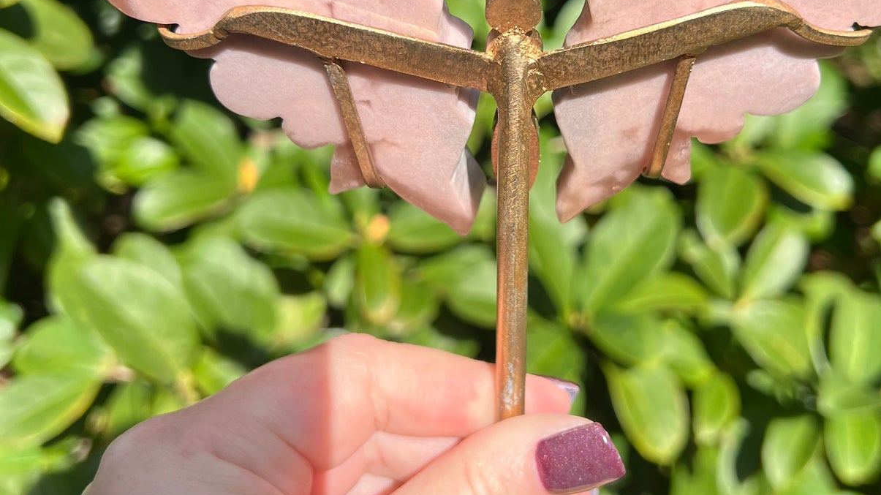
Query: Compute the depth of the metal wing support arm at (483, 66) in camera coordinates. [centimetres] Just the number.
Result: 20.2
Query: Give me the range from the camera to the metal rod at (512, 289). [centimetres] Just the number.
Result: 21.5
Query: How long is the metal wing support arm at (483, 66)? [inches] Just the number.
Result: 4.6
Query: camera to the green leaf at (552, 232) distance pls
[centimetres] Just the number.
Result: 31.7
